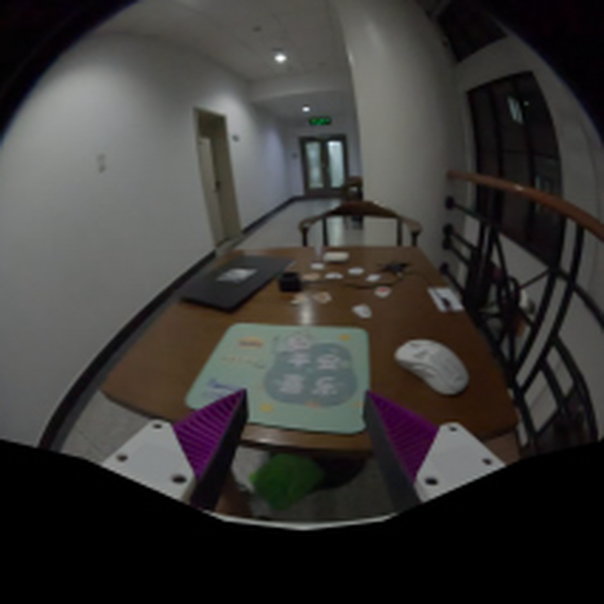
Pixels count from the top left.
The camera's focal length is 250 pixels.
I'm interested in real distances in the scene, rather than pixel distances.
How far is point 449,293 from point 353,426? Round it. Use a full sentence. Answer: The direct distance between point 449,293 and point 353,426 works out to 0.4 metres.
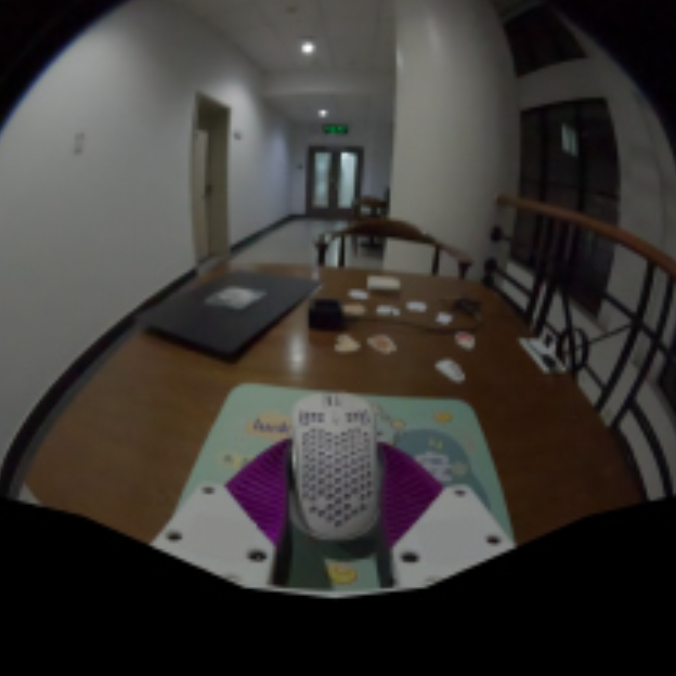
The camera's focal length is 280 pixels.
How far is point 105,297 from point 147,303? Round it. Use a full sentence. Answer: The direct distance between point 105,297 and point 147,303 works out to 0.5 metres.
